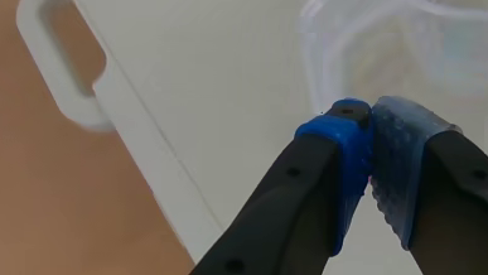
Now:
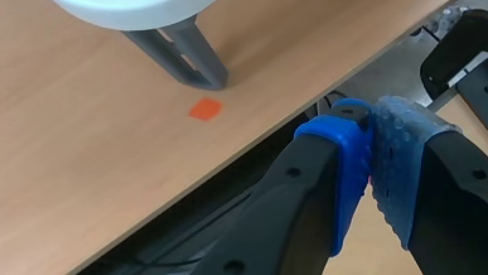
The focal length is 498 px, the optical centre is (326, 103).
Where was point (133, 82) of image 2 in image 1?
out of view
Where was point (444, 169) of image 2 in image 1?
on the gripper
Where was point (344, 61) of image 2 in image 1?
out of view
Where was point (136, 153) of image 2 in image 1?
out of view
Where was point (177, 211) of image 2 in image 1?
out of view
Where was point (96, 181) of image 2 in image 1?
out of view
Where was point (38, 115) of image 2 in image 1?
out of view
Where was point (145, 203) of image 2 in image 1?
out of view
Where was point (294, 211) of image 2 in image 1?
on the gripper
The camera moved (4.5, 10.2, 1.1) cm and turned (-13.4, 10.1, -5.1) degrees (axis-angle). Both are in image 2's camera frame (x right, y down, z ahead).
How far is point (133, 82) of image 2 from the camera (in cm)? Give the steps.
In image 1: out of view, so can't triangulate
Depth ≈ 44.8 cm
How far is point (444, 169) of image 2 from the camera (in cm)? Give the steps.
In image 1: it moves with the camera, so can't triangulate
Depth ≈ 9.5 cm
